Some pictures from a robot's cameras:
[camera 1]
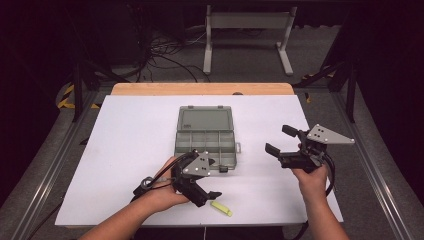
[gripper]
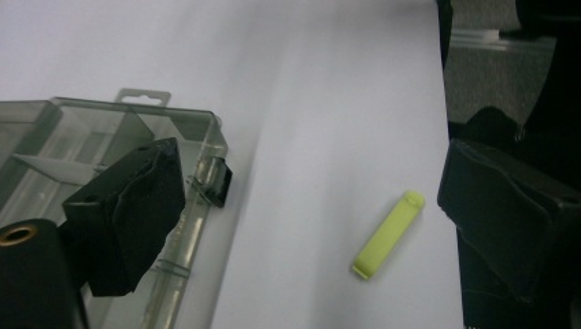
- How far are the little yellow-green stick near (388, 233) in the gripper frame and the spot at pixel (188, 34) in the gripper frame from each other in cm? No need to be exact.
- Best guess: 27 centimetres.
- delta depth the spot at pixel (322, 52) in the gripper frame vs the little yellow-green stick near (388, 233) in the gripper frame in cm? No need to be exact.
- It's 9 centimetres deeper.
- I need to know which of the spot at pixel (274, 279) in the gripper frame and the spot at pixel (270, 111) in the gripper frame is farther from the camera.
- I think the spot at pixel (270, 111) in the gripper frame.
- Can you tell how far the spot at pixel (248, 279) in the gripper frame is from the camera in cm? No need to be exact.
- The camera is 18 centimetres from the spot at pixel (248, 279) in the gripper frame.
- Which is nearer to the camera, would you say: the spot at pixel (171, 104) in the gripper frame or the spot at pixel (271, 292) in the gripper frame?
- The spot at pixel (271, 292) in the gripper frame is closest.
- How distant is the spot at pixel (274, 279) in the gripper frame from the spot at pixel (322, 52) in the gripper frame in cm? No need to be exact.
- Approximately 20 centimetres.
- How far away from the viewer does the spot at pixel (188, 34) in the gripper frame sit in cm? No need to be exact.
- That's 30 centimetres.
